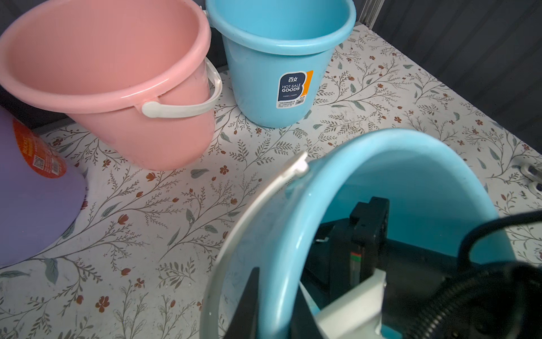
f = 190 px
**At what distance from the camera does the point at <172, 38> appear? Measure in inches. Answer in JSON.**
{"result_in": 11.4}

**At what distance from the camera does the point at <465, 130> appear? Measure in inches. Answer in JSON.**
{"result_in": 16.8}

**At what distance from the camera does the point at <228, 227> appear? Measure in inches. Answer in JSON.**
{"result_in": 11.9}

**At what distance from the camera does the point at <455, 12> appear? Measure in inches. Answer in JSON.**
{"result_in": 18.6}

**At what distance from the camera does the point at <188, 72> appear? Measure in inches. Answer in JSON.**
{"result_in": 7.9}

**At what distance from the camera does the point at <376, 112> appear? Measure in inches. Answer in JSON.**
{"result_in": 17.2}

